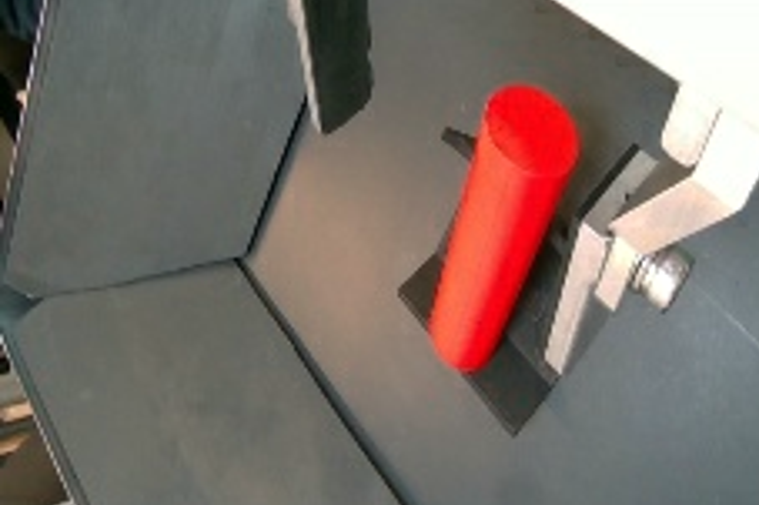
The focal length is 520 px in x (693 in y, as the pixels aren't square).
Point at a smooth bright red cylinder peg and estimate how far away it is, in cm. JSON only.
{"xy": [526, 145], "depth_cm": 25.6}
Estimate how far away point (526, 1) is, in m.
0.37
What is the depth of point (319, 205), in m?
0.48
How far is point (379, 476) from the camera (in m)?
0.46
